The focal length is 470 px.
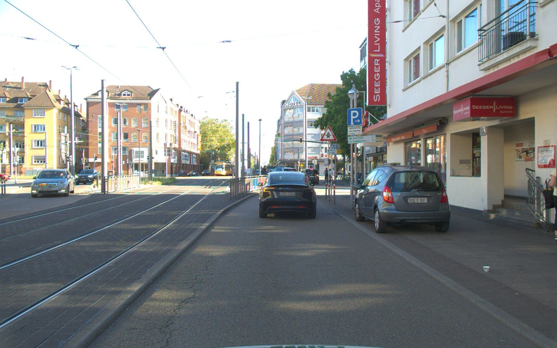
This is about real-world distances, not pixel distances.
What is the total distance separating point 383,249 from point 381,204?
2291mm

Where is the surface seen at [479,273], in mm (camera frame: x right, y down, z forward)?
(2884, 1437, 6871)

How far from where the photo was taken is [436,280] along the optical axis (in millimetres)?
6606

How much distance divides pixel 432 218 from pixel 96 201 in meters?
16.3

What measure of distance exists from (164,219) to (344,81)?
3492cm

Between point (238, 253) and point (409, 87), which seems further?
point (409, 87)

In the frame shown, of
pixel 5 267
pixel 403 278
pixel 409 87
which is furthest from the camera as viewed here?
pixel 409 87

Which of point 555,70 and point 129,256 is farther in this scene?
point 555,70

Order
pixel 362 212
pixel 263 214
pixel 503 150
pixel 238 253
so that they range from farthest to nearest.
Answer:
pixel 503 150
pixel 263 214
pixel 362 212
pixel 238 253

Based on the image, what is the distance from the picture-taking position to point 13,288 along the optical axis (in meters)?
5.86

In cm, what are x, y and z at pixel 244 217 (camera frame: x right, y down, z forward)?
(-124, 143, 1515)

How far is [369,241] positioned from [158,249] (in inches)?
177

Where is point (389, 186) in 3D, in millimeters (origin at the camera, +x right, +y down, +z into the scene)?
(2546, 339, 11175)

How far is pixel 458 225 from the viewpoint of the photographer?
12.4 m

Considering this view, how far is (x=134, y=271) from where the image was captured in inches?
265

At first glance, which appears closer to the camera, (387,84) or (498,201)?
(498,201)

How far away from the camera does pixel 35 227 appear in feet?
40.2

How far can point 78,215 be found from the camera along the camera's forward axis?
50.5ft

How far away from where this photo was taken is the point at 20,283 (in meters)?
6.15

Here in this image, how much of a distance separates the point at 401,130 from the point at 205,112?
17159 millimetres

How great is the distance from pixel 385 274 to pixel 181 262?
10.9 ft

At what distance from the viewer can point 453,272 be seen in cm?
695

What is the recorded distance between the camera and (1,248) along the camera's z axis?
877 cm
